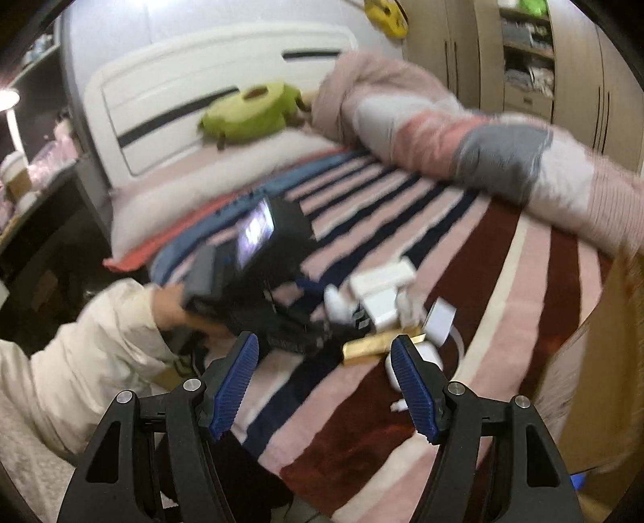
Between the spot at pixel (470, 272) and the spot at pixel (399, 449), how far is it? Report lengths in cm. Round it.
24

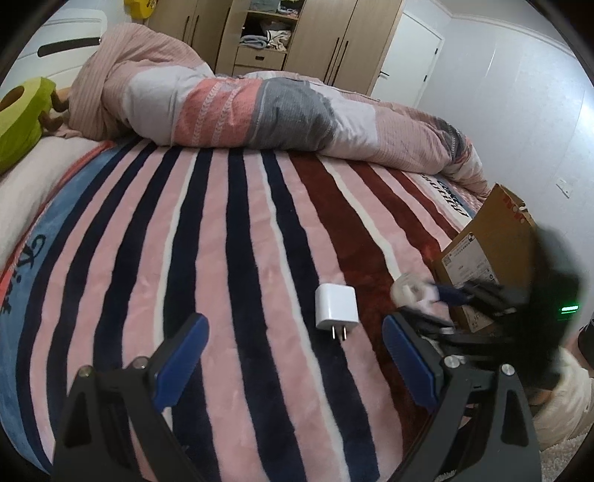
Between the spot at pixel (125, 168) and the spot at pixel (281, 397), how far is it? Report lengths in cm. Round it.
45

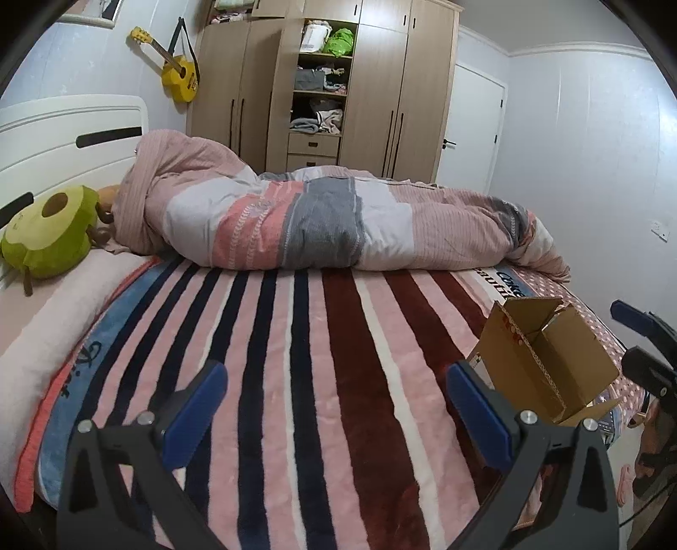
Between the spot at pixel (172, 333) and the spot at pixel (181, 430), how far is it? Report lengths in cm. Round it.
41

